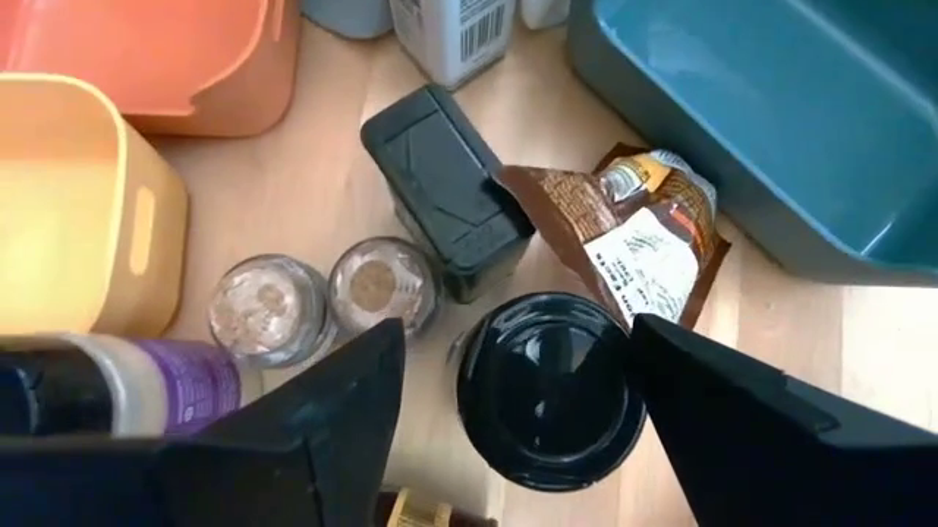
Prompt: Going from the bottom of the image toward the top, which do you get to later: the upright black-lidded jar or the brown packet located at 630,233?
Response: The brown packet

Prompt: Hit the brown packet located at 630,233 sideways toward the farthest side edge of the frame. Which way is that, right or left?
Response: Left

